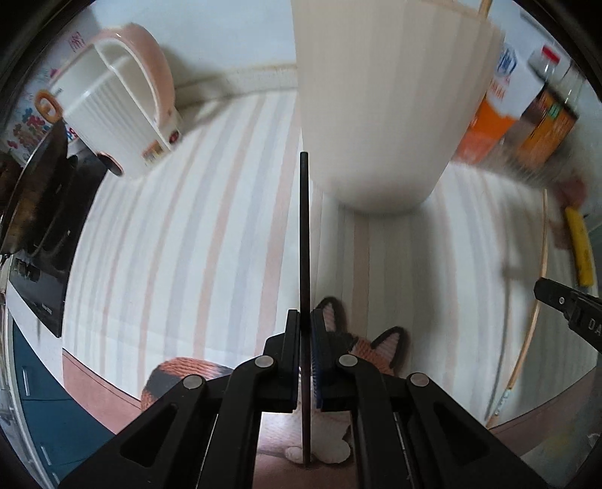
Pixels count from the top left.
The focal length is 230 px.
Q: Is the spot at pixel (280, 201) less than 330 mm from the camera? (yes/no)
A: yes
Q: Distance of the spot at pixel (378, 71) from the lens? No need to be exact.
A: 80 mm, roughly.
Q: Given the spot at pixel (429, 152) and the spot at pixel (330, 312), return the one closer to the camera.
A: The spot at pixel (429, 152) is the nearer one.
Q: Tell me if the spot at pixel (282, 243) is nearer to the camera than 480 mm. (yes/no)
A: yes
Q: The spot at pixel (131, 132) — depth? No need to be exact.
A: 197 mm.
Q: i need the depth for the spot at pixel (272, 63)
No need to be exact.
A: It's about 247 mm away.
